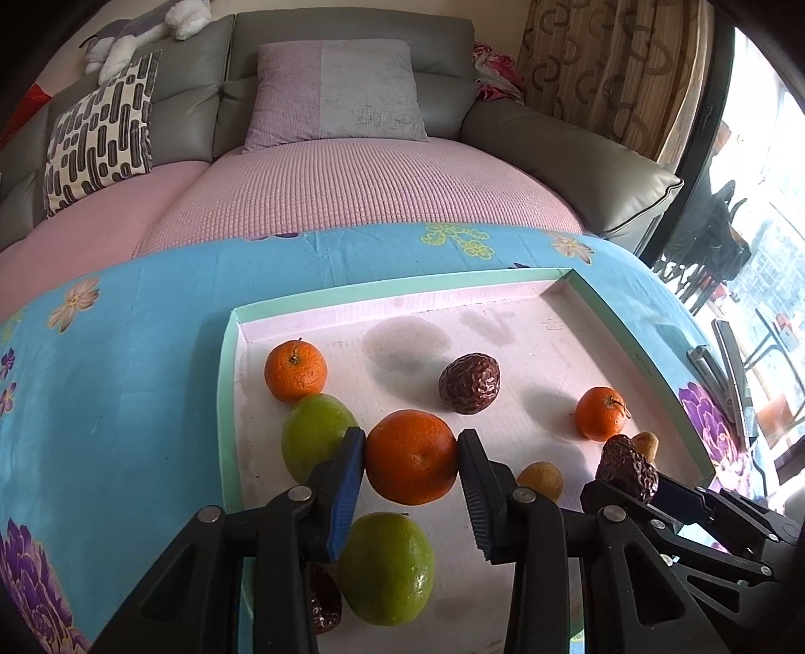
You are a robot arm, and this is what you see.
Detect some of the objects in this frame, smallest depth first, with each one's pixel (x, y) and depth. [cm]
1. green jujube fruit: [386, 565]; 8.9 cm
2. green jujube fruit: [315, 427]; 12.2 cm
3. white shallow box: [385, 346]; 19.7 cm

